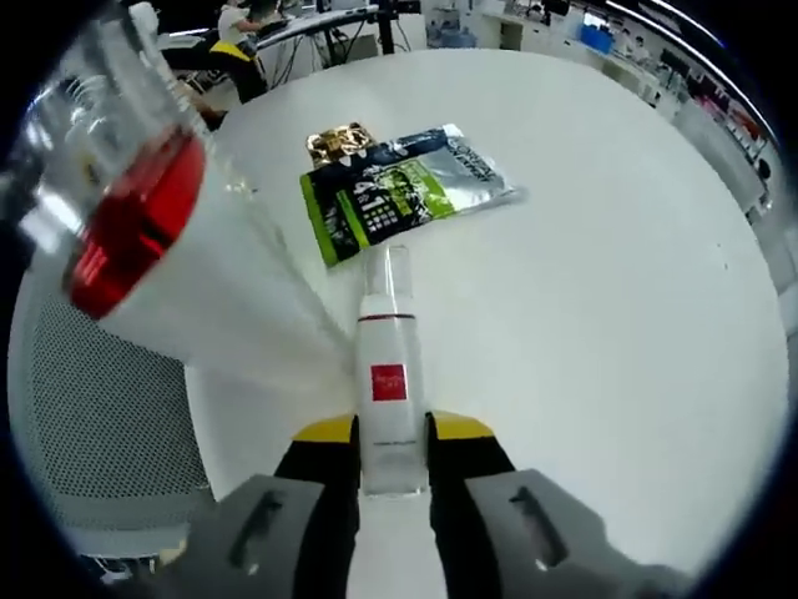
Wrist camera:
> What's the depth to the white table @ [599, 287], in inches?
Its depth is about 5.4 in.
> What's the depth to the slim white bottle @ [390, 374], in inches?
Its depth is about 4.2 in.
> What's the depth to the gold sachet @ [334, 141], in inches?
Its depth is about 9.0 in.
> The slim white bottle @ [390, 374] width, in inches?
I'd put it at 1.1 in.
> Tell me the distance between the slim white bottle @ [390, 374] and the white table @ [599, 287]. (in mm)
147 mm
